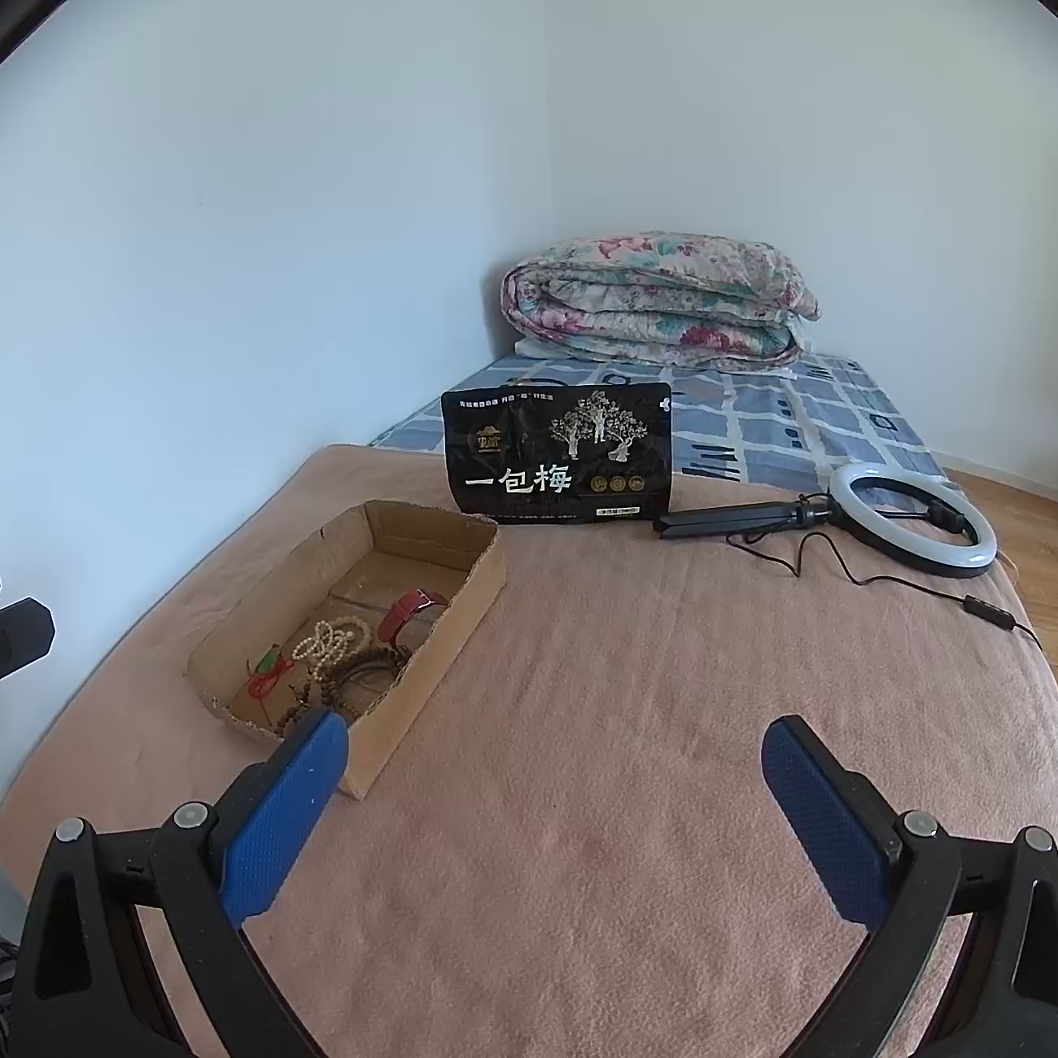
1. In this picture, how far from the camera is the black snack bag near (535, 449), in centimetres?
around 51.0 centimetres
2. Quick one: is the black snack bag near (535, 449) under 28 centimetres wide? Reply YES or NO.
YES
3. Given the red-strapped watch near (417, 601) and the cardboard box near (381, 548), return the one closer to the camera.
the red-strapped watch
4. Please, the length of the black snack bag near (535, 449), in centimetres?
around 23.4 centimetres
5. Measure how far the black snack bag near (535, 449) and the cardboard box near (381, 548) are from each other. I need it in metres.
around 0.192 metres
